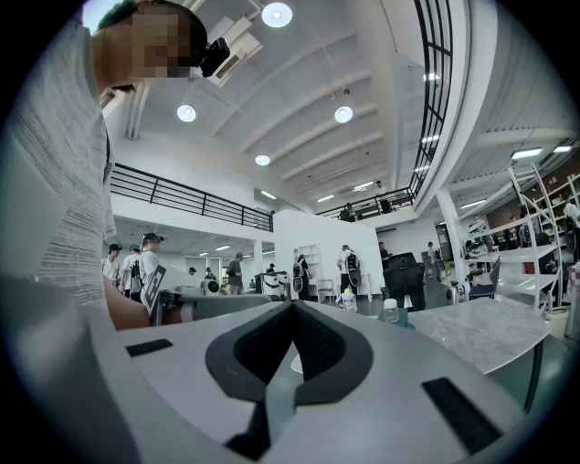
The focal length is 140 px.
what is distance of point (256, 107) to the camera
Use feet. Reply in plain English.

The scene depth at point (256, 107) is 12.3 feet.

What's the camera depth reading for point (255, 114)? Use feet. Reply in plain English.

Point (255, 114) appears at a camera distance of 13.1 feet.

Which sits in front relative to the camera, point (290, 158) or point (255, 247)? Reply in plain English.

When point (290, 158) and point (255, 247) are compared by distance to the camera, the closer is point (255, 247).

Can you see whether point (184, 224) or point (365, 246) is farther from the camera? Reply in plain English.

Between point (184, 224) and point (365, 246), the greater distance from the camera belongs to point (365, 246).

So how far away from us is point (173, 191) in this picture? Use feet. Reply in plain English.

Point (173, 191) sits 10.8 feet from the camera.

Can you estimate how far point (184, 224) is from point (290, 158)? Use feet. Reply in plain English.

distance from point (290, 158) to point (184, 224) is roughly 17.7 feet

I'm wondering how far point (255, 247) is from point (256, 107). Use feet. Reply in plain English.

Point (255, 247) lies at a distance from point (256, 107) of about 16.8 feet.

